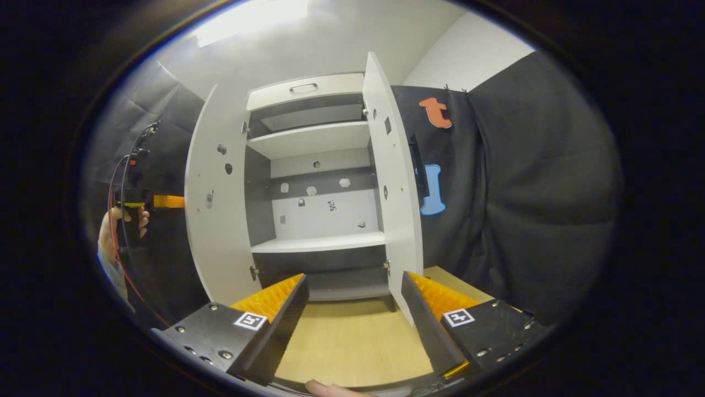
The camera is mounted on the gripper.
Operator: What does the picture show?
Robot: A fisheye view over two gripper jaws of a white cabinet with its doors open, standing on a pale wood surface with black cloth around it.
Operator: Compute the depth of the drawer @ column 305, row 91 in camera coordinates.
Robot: 47.8cm.
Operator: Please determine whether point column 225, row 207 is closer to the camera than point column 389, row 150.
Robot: No.
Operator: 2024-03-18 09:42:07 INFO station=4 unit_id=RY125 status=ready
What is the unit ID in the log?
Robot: RY125
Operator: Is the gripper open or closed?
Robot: It's open.
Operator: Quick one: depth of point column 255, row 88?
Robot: 46.5cm.
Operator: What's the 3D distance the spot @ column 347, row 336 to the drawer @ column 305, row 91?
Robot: 93.3cm.
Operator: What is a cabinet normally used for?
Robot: It's used to store things on shelves or behind doors.
